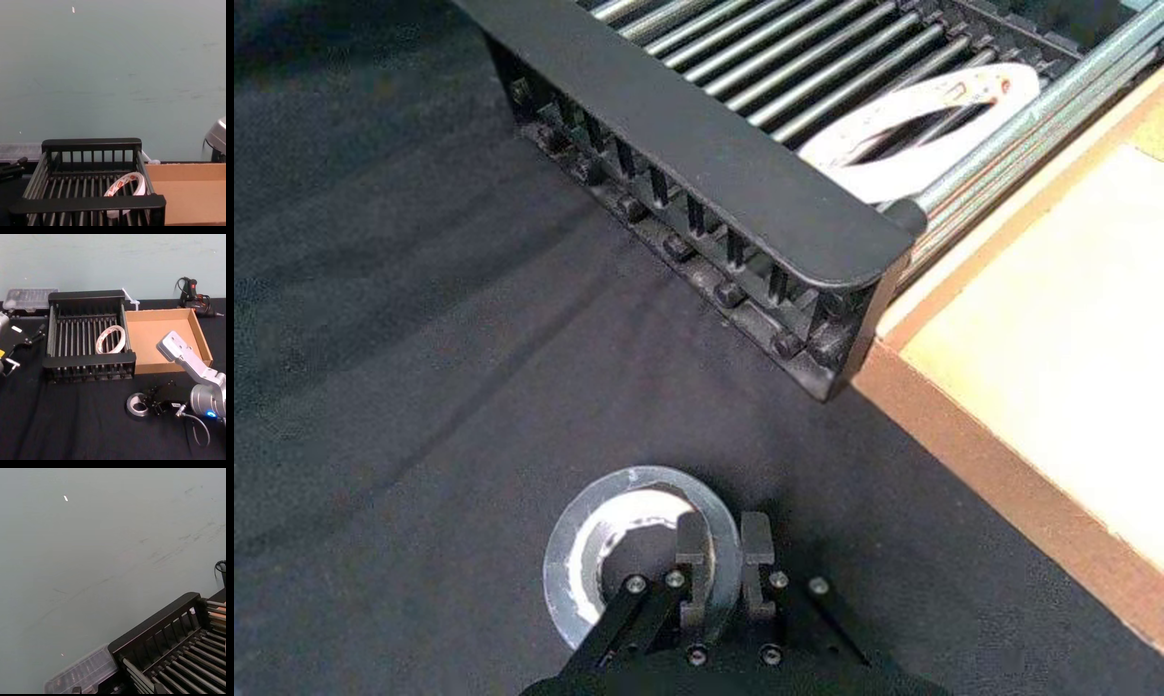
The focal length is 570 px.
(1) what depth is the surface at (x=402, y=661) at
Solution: 181 mm
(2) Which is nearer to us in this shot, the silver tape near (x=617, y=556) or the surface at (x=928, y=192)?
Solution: the surface at (x=928, y=192)
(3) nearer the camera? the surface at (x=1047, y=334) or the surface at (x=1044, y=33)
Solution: the surface at (x=1047, y=334)
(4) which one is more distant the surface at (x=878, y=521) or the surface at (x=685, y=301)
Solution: the surface at (x=685, y=301)
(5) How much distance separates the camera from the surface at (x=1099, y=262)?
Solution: 240 mm
